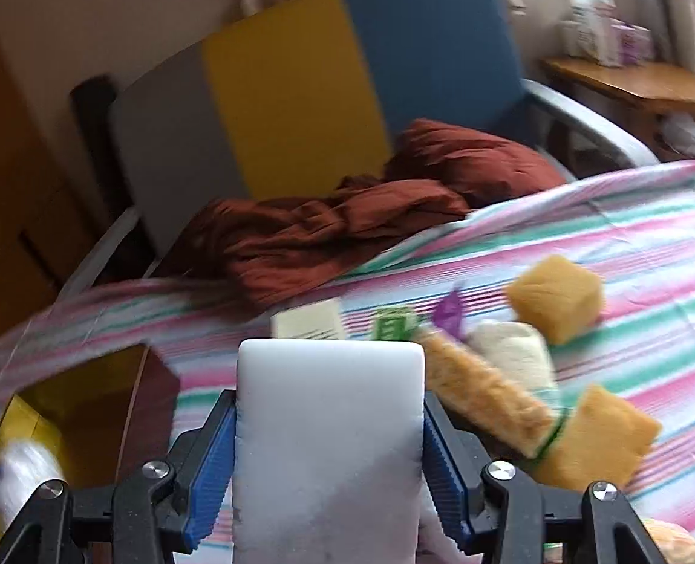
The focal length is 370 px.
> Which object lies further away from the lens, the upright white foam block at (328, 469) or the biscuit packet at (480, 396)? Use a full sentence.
Of the pair the upright white foam block at (328, 469) and the biscuit packet at (480, 396), the one farther out is the biscuit packet.
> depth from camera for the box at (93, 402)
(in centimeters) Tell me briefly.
The depth of the box at (93, 402) is 34.0 cm.
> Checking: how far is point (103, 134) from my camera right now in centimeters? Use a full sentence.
From the viewpoint of this photo, point (103, 134) is 97.2 cm away.
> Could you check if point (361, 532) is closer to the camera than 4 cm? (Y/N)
N
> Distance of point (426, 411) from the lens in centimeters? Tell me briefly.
The distance from the camera to point (426, 411) is 10.3 cm.
